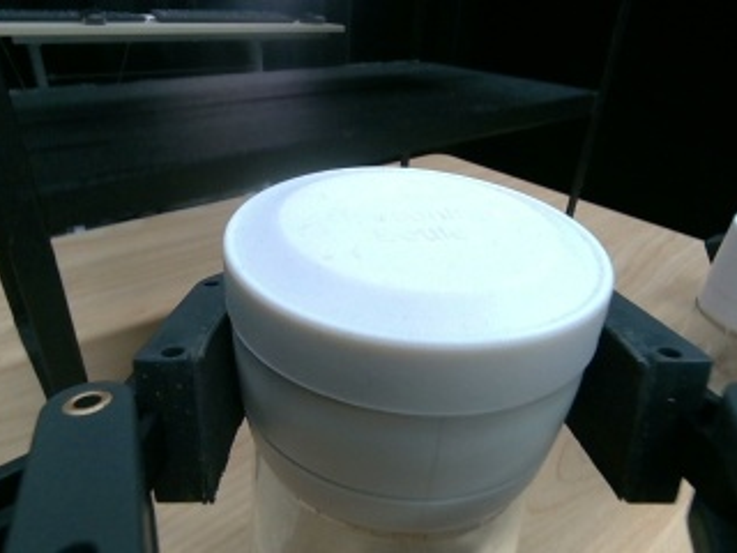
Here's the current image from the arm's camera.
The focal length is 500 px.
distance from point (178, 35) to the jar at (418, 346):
148.2 cm
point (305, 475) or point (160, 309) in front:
Point (305, 475)
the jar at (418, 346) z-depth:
5.8 cm
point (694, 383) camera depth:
7.2 cm
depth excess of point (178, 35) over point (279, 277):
122.6 cm
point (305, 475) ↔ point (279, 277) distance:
3.0 cm
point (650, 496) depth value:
7.6 cm
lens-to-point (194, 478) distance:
7.3 cm
